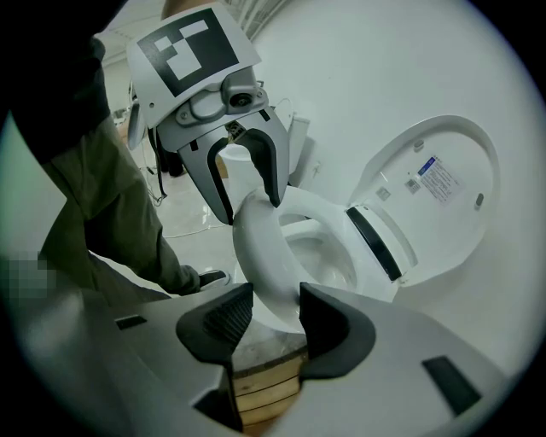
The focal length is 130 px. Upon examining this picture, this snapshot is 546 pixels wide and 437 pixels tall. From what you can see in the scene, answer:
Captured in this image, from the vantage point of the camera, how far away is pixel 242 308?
8.5 cm

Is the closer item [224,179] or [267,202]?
[267,202]

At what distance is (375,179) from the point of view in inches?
16.84

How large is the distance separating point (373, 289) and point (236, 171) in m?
1.00

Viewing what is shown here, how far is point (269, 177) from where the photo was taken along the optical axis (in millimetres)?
152

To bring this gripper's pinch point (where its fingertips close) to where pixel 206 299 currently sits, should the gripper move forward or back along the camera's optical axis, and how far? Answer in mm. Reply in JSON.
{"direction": "back", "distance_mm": 38}

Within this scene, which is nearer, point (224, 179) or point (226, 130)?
point (226, 130)

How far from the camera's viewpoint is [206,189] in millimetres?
116

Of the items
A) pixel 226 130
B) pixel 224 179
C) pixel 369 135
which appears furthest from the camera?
pixel 224 179

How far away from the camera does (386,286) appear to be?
0.31m

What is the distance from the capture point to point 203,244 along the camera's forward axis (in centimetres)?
81.5

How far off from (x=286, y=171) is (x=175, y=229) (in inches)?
40.75

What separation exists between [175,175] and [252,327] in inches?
61.53

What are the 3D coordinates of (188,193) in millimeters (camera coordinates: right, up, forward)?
(-803, 245, 1074)

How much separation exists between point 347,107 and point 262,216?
84.7 cm

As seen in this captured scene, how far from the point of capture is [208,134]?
0.318ft

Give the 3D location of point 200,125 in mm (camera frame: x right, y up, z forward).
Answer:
(-64, 82, 88)

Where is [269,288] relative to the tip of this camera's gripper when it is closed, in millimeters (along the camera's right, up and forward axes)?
(2, -15, 10)

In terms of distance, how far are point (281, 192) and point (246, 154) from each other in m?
0.87

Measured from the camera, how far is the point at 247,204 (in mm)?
151

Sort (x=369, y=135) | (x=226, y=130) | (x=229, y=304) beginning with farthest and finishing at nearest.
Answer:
(x=369, y=135) → (x=226, y=130) → (x=229, y=304)

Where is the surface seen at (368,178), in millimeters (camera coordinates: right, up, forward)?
(377, 162, 436)

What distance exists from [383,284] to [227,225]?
95.6cm

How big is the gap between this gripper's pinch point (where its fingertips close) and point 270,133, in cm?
14.4

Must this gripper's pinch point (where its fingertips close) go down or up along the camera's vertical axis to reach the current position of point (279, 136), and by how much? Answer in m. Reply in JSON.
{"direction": "up", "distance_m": 0.144}

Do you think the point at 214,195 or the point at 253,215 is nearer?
the point at 214,195

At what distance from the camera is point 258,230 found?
13.7cm
